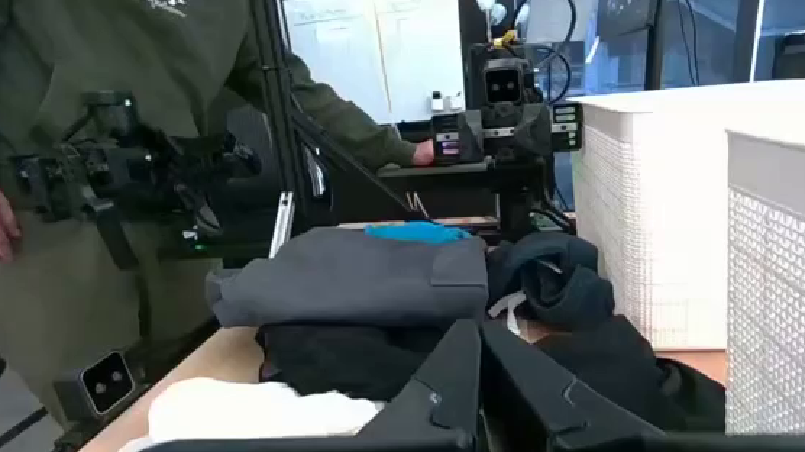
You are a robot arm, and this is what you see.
1. Lateral shift needed to align the end effector with the cloth at (x=343, y=277)?
10.4 cm to the left to line up with the cloth at (x=343, y=277).
2. Lateral shift needed to align the end effector with the navy garment at (x=543, y=265)?
9.3 cm to the right to line up with the navy garment at (x=543, y=265).
3. How far is the navy garment at (x=543, y=265) beyond where the jaws currently end, along the gripper axis?
I'd say 35.1 cm.
4. How far in front of the tool tip does the cloth at (x=343, y=277) sit along the gripper's axis, ignoring sideways offset?
32.6 cm from the fingertips.
